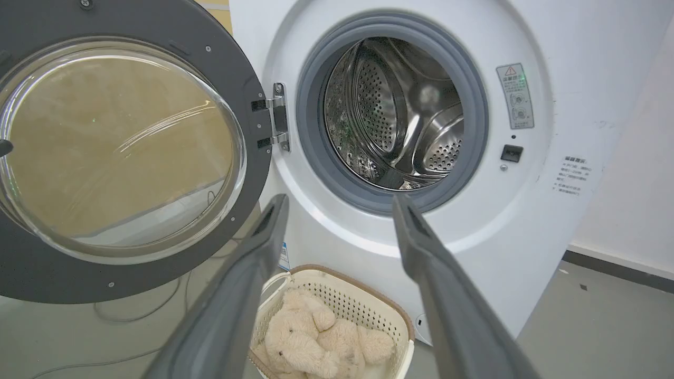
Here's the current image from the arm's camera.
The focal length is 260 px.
A string stretched from the spot at pixel column 303, row 239 to the spot at pixel column 391, row 13 would measure 50.7 cm.
Going straight from the spot at pixel column 495, row 76 to the spot at pixel column 330, row 303 covers 57.3 cm.
Looking at the spot at pixel column 330, row 303 and the spot at pixel column 495, row 76, the camera sits closer to the spot at pixel column 495, row 76.
Straight-line distance, the spot at pixel column 113, row 250 to the spot at pixel column 156, row 256: 5.4 cm.
